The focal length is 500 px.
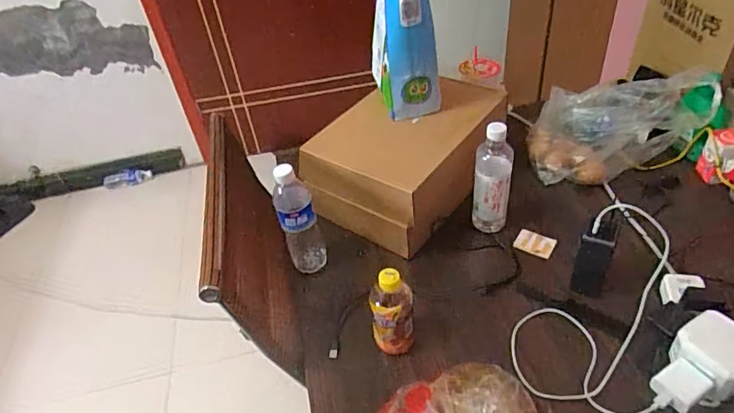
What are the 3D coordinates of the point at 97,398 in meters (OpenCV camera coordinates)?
(-0.904, 0.643, 1.671)

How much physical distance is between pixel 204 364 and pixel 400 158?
1.184 metres

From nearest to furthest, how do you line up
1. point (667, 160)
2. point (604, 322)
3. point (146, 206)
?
point (604, 322), point (667, 160), point (146, 206)

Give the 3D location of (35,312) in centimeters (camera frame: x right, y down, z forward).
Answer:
(-126.7, 40.6, 190.3)

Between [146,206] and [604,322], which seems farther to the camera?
[146,206]

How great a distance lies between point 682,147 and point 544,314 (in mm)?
544

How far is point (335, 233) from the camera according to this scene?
101.5 cm

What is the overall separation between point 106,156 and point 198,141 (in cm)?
45.6

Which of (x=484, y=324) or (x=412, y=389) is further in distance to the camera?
(x=484, y=324)

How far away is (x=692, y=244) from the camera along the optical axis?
88.5 centimetres

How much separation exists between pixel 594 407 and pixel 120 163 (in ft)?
7.915

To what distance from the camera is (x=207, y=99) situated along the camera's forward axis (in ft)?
7.757

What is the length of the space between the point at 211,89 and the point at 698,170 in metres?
1.997

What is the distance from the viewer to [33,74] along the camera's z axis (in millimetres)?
2151

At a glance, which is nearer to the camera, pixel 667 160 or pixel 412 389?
pixel 412 389

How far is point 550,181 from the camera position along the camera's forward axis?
104.9 centimetres

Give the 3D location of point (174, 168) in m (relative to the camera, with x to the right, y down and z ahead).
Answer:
(-0.981, -0.191, 2.534)

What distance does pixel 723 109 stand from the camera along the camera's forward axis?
1.027 m

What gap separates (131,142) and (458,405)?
226.8 centimetres

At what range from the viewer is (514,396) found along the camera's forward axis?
66.6 centimetres

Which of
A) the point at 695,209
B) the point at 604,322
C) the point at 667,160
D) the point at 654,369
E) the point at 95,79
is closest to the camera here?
the point at 654,369

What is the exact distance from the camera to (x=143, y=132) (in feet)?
7.957

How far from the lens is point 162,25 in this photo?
2.127m
